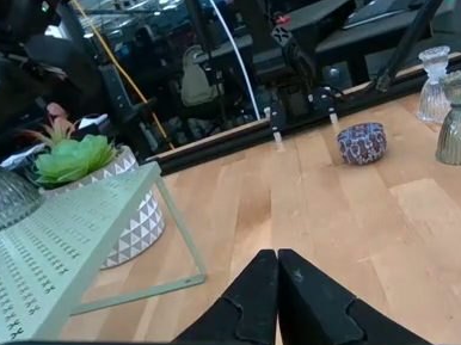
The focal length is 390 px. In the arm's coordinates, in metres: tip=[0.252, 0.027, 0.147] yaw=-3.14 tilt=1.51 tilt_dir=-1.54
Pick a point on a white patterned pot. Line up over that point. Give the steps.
White patterned pot: pixel (142, 232)
Where the gripper would land: below the image
Error right in the image ≈ -0.198 m
Error up in the image ≈ 0.373 m
Image right, in the arm's axes = (cos(yaw), sin(yaw)) = (cos(-3.14), sin(-3.14)) = (-1.000, -0.002)
Image up, in the arm's axes = (-sin(yaw), cos(yaw)) = (0.002, -1.000)
Move = error right × image right + error up × image up = -0.198 × (-1.000, -0.002) + 0.373 × (0.002, -1.000) = (0.199, -0.373) m
Target = tip + move = (0.252, 0.027) + (0.199, -0.373) = (0.451, -0.346) m
Length of the move = √(0.199² + (-0.373)²) = 0.423 m
Lined up before the move (within 0.02 m)? 0.423 ≥ 0.02, so no
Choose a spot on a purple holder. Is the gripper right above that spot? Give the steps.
Purple holder: pixel (362, 142)
Where the gripper would land: below the image
Error right in the image ≈ 0.118 m
Error up in the image ≈ 0.402 m
Image right, in the arm's axes = (cos(yaw), sin(yaw)) = (cos(-3.14), sin(-3.14)) = (-1.000, -0.002)
Image up, in the arm's axes = (-sin(yaw), cos(yaw)) = (0.002, -1.000)
Move = error right × image right + error up × image up = 0.118 × (-1.000, -0.002) + 0.402 × (0.002, -1.000) = (-0.117, -0.402) m
Target = tip + move = (0.252, 0.027) + (-0.117, -0.402) = (0.135, -0.375) m
Length of the move = √((-0.117)² + (-0.402)²) = 0.419 m
Lined up (within 0.02 m)? 0.419 ≥ 0.02, so no
